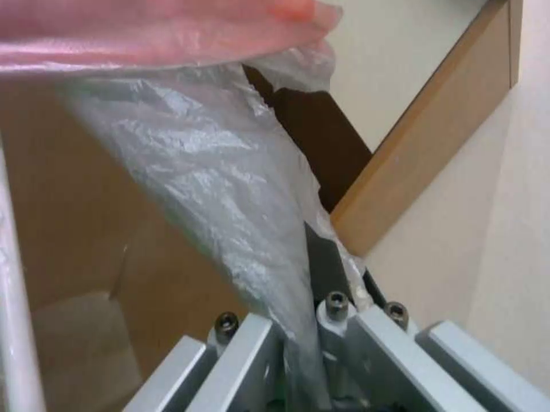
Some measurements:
Input: What distance is the point at x=531, y=134 from the camera at? Give it in centimetres. Round it.
Output: Close to 46 centimetres.
Input: Checking: how far is the point at x=478, y=133 from my camera right now? Give it in centimetres. Round it.
Output: 51 centimetres from the camera.
Input: What's the camera depth reading for the point at x=473, y=313? Give it in centimetres. Round it.
Output: The camera is 53 centimetres from the point at x=473, y=313.
Input: how far past the point at x=359, y=30 is the point at x=415, y=289, depth-wise
Give it in centimetres. Round it.
Output: Roughly 28 centimetres.
Input: How far away does the point at x=529, y=339 sit from the point where this was shot? Give it in centimetres. Round it.
Output: The depth is 48 centimetres.
Input: For the log: distance between the point at x=531, y=134 and the point at x=478, y=133? Give it in centimetres. Round it.
Output: roughly 7 centimetres
Input: Find the distance between the point at x=461, y=298 and the camera. Give it in centimetres. Round it.
Output: Close to 54 centimetres.
